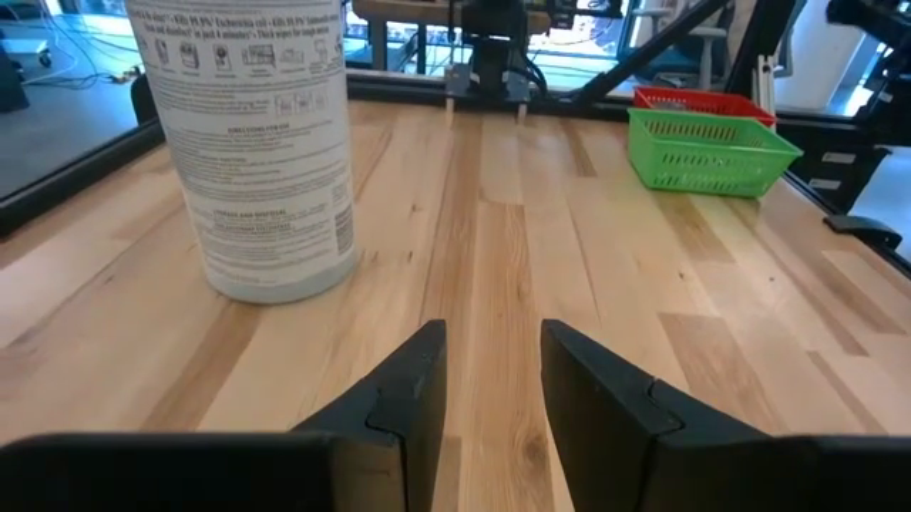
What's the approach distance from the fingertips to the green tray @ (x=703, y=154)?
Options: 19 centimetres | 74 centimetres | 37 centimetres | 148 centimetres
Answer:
37 centimetres
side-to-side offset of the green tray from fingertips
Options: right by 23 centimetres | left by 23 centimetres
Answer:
right by 23 centimetres
